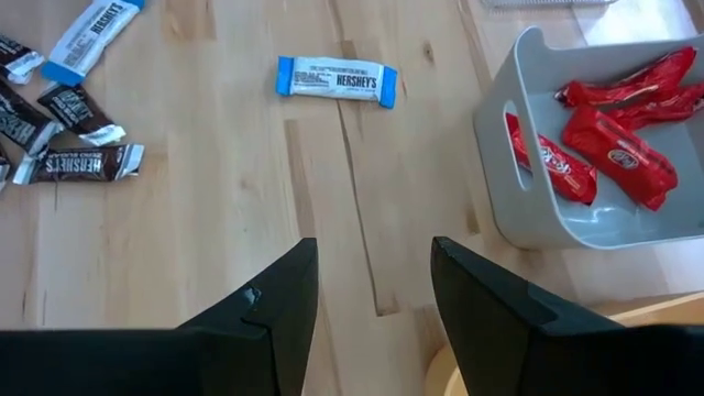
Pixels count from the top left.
Determine whether the point at (463, 198) is located at a distance greater than 70 centimeters from the camera. No
I'm wondering how far the point at (166, 259) is from the point at (152, 260). Looks like 1.0 centimeters.
i need the depth for the point at (628, 169) It's about 26.1 centimeters away.
